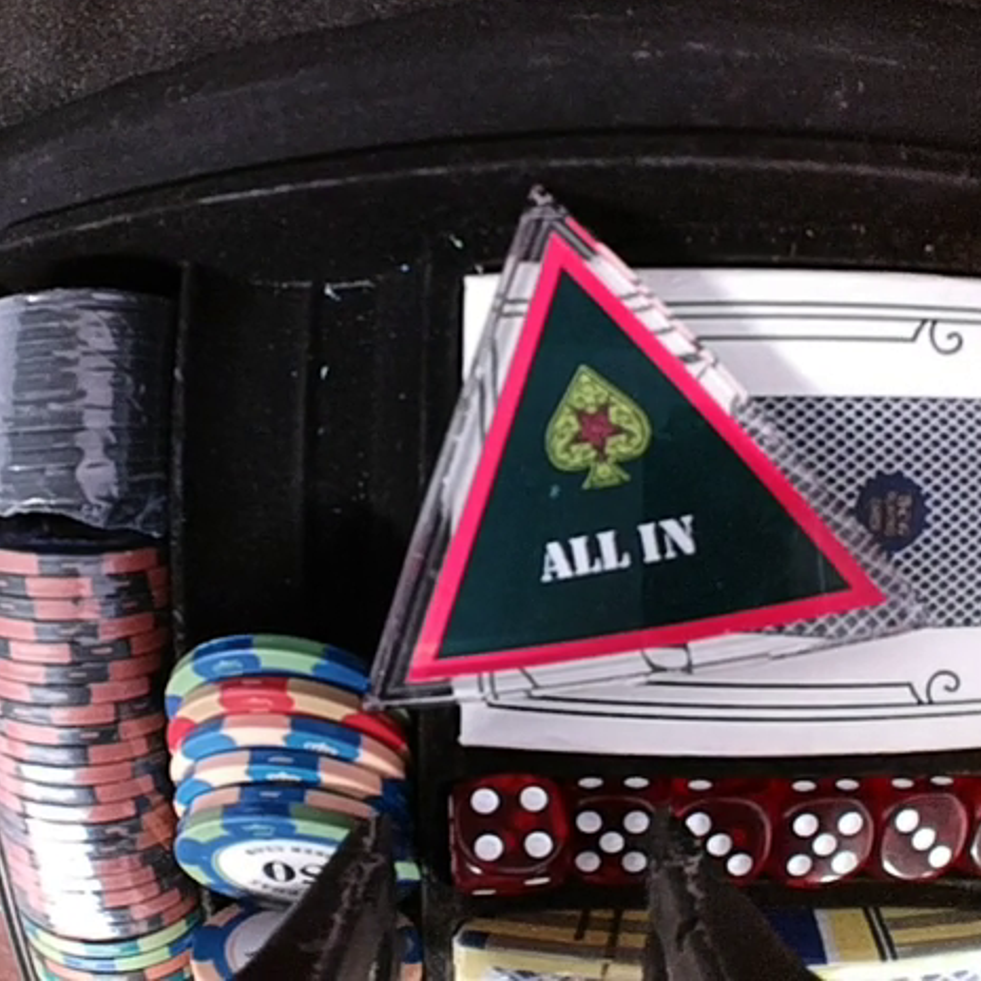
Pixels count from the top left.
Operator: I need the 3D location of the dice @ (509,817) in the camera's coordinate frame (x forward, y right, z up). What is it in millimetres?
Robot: (94, 0, -49)
